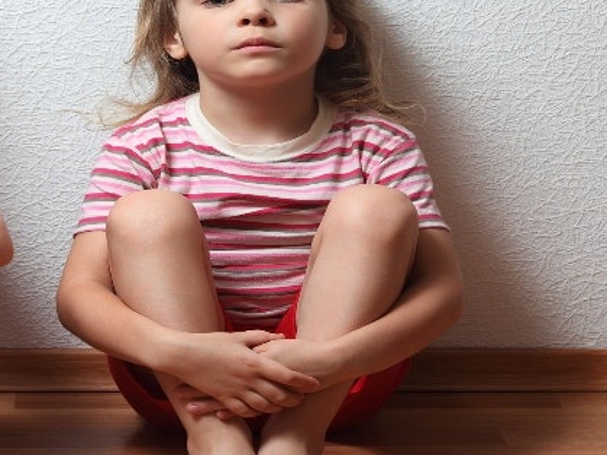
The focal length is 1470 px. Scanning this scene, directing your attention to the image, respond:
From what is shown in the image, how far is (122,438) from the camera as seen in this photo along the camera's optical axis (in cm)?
137

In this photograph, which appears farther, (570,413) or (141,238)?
(570,413)

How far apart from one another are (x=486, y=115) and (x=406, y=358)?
0.33m

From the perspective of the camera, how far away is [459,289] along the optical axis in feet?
4.39

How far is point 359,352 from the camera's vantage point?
1221mm

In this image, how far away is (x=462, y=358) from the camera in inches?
61.4

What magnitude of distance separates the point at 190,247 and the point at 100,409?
0.30m

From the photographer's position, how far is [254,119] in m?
1.39

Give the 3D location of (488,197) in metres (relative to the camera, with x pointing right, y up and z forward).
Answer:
(0.19, 0.03, 1.53)

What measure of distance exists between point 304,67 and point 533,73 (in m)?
0.28

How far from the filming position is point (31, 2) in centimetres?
144

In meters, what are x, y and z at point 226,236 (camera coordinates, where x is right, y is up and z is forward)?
(-0.07, -0.01, 1.38)

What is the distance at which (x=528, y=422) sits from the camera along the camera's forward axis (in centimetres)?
145

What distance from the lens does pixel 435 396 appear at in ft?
5.07

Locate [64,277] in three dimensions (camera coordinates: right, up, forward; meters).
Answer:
(-0.22, -0.05, 1.33)

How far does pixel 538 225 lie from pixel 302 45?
1.18ft

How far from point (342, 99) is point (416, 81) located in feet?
0.34

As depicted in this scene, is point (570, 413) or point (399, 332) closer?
point (399, 332)

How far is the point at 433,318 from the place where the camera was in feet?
4.24

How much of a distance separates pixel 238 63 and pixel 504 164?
34cm

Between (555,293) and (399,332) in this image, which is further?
(555,293)
